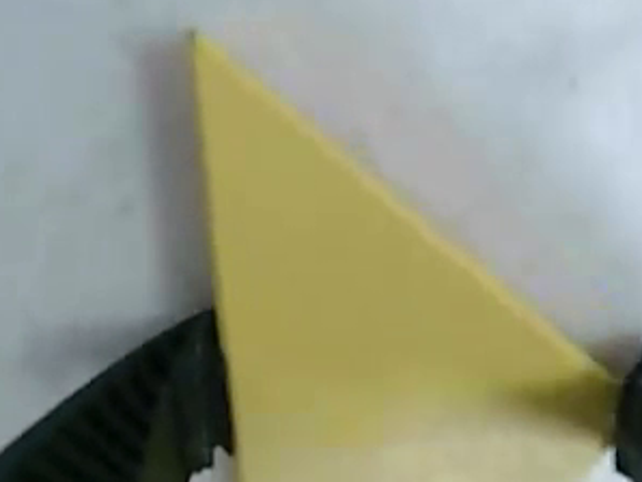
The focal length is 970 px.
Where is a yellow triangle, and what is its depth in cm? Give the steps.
Pixel: (416, 416)
Opposite edges: (231, 384), (573, 347)
Span in the image = sqrt((573 - 231)^2 + (384 - 347)^2) = 344 px
Physical span ≈ 4.1 cm
Distance from the camera = focal length * physical span / span in the image = 970 * 4.1 / 344 = 11.6 cm
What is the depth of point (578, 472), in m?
0.118
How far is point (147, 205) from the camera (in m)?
0.112
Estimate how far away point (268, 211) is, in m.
0.109
